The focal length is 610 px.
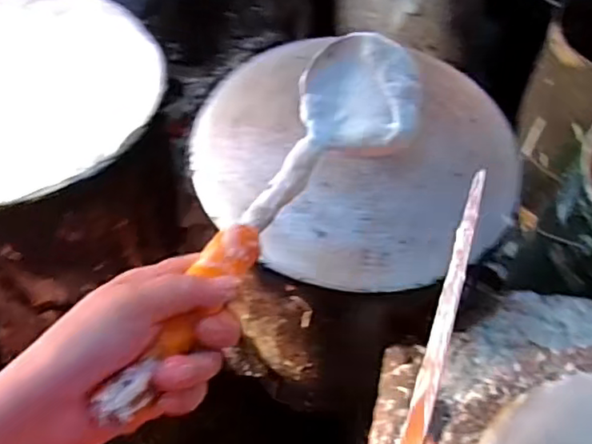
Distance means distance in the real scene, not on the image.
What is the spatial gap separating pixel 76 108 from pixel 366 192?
1.280 ft

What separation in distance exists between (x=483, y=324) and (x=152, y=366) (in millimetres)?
524

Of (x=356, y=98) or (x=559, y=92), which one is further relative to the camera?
(x=559, y=92)

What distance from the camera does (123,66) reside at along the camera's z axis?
32.20 inches

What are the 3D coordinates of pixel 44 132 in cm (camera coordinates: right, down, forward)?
(-31.5, -11.2, 75.5)

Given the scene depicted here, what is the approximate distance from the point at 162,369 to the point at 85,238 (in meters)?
0.547

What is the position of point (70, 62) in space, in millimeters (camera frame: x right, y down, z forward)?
(-309, -220, 830)

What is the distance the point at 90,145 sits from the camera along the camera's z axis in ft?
2.415

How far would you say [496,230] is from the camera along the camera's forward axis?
0.673 m

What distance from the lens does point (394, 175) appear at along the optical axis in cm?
69.9

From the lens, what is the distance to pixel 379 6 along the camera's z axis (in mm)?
1094

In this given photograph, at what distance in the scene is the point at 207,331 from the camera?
0.319 meters

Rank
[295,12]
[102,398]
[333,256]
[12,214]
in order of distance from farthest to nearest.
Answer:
[295,12]
[12,214]
[333,256]
[102,398]

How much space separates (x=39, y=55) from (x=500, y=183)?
2.084 ft

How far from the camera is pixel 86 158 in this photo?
28.62 inches

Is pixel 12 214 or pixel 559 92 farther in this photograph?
pixel 559 92

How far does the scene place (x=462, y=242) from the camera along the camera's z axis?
60.8 cm

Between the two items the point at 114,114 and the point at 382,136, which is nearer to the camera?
the point at 382,136

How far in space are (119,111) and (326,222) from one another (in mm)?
314

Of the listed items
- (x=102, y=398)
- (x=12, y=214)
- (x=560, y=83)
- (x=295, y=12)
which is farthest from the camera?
(x=295, y=12)

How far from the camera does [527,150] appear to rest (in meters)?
1.119

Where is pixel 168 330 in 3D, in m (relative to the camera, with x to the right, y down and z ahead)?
(-0.066, 0.056, 0.311)

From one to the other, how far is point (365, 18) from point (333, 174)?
52.5cm
